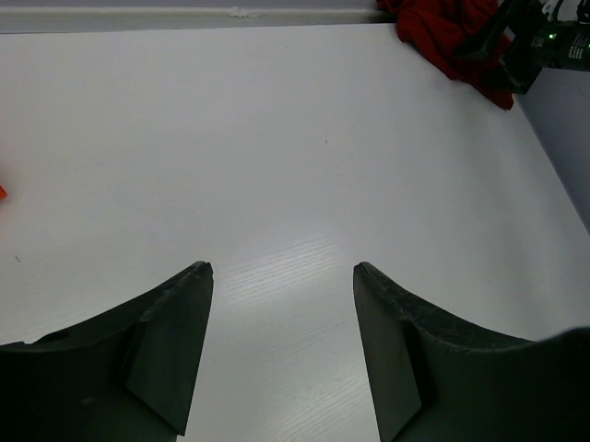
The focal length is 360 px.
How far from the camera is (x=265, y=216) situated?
0.424m

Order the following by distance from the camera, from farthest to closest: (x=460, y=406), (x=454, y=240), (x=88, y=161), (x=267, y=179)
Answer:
(x=454, y=240), (x=267, y=179), (x=88, y=161), (x=460, y=406)

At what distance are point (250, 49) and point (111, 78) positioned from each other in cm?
18.6

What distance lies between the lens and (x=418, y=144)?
0.553 m

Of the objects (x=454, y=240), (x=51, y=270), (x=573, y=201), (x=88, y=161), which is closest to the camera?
(x=51, y=270)

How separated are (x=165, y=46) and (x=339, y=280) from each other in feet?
1.180

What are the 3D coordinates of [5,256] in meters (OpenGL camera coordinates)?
(-0.262, -0.027, -0.320)

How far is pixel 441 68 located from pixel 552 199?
307mm

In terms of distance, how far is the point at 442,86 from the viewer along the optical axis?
62.0 cm

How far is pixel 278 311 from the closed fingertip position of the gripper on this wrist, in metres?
0.259

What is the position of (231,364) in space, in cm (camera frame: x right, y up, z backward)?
(-6.6, -13.9, -36.2)

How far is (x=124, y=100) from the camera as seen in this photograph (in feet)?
1.325

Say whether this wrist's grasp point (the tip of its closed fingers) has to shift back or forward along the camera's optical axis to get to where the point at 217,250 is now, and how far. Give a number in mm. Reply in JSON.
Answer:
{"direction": "forward", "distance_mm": 242}

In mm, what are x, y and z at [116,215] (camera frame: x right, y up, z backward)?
(-184, 11, -365)

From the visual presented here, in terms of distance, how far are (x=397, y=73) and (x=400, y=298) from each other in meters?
0.575

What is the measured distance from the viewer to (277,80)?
1.612 ft

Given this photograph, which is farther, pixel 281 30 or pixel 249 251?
pixel 281 30

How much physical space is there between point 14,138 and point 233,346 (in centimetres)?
30.0

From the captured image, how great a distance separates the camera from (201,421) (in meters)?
0.336

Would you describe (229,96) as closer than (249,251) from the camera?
No

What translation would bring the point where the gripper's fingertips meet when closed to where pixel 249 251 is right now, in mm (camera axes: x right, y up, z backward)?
(-48, -13, -255)

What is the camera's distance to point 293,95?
49.4cm

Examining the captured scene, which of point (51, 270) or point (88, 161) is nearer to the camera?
point (51, 270)

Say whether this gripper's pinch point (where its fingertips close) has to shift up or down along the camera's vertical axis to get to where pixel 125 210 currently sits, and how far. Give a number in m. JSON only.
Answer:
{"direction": "up", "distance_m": 0.032}

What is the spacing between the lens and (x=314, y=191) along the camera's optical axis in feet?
1.505

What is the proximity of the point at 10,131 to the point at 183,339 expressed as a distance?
0.368 m

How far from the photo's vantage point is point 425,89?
1.967 feet
